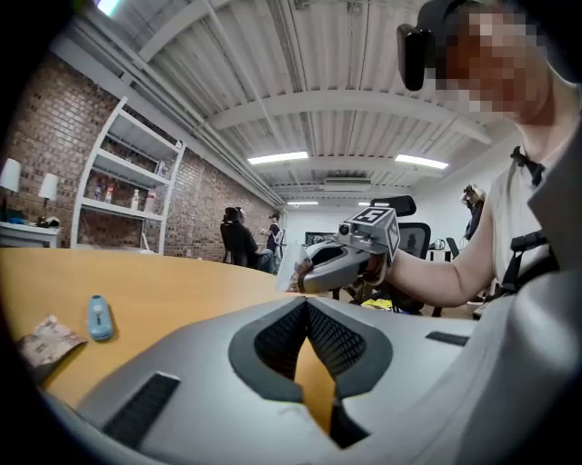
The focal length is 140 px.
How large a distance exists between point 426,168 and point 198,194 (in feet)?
17.80

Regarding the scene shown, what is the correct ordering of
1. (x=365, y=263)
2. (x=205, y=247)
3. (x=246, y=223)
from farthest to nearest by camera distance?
(x=246, y=223) → (x=205, y=247) → (x=365, y=263)

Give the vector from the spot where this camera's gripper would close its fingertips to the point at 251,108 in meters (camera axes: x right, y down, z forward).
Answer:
(-0.820, -1.939, 1.585)

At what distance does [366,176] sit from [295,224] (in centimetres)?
314.4

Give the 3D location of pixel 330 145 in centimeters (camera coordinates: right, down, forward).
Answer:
(63.7, -191.1, 289.6)

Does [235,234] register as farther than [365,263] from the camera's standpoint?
Yes

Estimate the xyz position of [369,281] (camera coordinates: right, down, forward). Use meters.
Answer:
(0.107, 0.086, 0.201)

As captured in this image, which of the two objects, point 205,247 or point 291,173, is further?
point 291,173

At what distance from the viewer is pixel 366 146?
2737mm

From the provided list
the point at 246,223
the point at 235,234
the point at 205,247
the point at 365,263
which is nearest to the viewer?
the point at 365,263

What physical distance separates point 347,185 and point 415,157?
7.808 ft

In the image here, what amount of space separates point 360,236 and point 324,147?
3.39m

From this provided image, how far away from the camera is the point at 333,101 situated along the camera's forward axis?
4.911 ft

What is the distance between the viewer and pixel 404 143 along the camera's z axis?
2346 mm

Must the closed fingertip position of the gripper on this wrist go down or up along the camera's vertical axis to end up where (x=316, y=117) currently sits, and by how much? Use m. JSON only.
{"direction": "up", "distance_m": 2.061}

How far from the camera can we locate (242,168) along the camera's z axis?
313.5 cm

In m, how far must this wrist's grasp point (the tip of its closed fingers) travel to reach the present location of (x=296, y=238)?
5.36

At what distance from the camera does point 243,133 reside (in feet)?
8.16

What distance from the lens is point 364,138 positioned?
2494 millimetres

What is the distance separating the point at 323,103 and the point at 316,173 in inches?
106.81

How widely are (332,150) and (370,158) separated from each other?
1013 millimetres

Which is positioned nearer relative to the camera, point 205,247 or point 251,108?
point 251,108

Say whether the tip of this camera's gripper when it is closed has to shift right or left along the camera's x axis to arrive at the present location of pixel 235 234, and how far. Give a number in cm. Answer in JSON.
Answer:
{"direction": "left", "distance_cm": 84.7}

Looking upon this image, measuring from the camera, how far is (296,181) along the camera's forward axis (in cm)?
471.0

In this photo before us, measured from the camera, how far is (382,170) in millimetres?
3234

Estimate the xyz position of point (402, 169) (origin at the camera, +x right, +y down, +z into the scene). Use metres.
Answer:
(2.599, -1.537, 3.000)

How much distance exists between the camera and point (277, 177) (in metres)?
4.56
